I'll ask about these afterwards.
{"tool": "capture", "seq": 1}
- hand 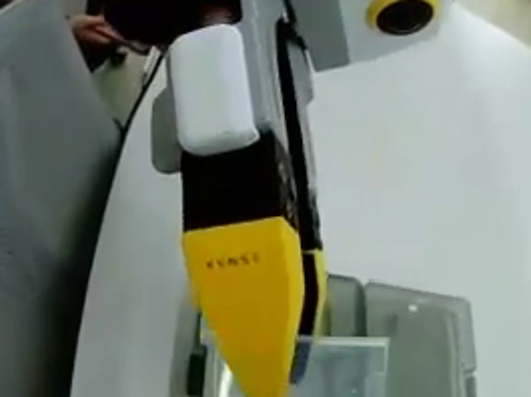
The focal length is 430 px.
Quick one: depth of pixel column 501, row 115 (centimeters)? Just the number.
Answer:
56.5
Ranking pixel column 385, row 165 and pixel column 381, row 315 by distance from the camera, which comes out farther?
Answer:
pixel column 385, row 165
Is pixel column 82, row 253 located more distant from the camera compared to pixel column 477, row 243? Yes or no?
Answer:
No.
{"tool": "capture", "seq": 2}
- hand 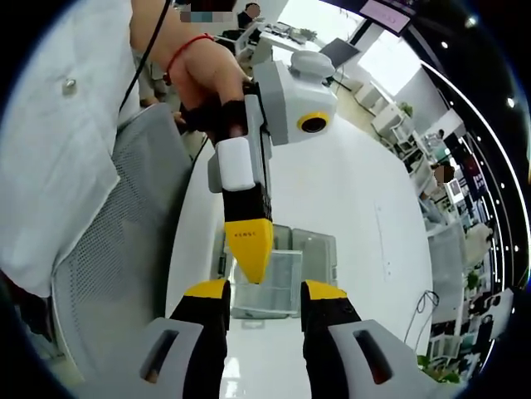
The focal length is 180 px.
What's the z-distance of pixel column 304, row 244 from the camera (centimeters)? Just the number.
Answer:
32.4
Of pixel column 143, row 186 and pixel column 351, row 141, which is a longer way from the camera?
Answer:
pixel column 351, row 141
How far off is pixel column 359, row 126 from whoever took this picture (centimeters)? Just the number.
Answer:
272.6
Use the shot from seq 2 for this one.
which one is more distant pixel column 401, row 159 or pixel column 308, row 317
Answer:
pixel column 401, row 159
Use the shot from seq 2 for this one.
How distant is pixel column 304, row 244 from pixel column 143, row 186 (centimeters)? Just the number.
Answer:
29.3
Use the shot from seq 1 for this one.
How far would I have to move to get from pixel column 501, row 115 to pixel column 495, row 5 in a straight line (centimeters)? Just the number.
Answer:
307.4
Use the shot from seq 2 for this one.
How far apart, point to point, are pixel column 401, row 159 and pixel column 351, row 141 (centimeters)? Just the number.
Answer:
305.0
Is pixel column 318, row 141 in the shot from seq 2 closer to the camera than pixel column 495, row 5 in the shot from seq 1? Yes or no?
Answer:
Yes.
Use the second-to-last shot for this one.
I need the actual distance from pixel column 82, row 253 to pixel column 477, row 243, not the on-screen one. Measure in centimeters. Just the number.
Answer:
38.6
